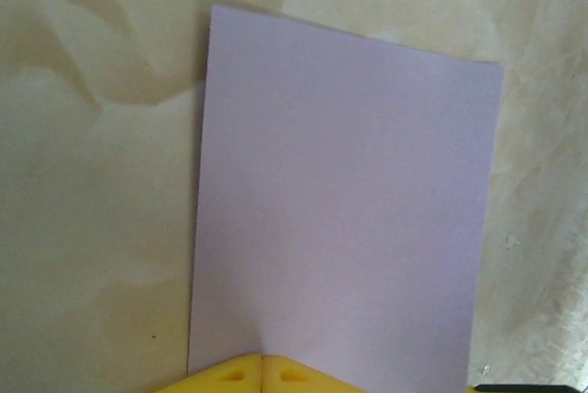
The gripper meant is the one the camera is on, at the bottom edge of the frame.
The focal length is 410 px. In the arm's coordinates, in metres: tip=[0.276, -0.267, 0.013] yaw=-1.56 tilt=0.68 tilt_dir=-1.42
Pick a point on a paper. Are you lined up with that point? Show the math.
Paper: at (349, 144)
Spot straight below the gripper: (257, 373)
Gap right in the picture ≈ 0.022 m
Gap up in the picture ≈ 0.051 m
Picture right, in the arm's axes = (cos(yaw), sin(yaw)) = (cos(-1.56), sin(-1.56)) = (0.011, -1.000)
Picture up, in the arm's axes = (-sin(yaw), cos(yaw)) = (1.000, 0.011)
Move = gap right × picture right + gap up × picture up = 0.022 × (0.011, -1.000) + 0.051 × (1.000, 0.011) = (0.051, -0.021) m
New position = tip + move = (0.276, -0.267) + (0.051, -0.021) = (0.327, -0.288) m
Distance to move = √(0.051² + (-0.021)²) = 0.055 m
Lined up (within 0.02 m)? 0.055 ≥ 0.02, so no
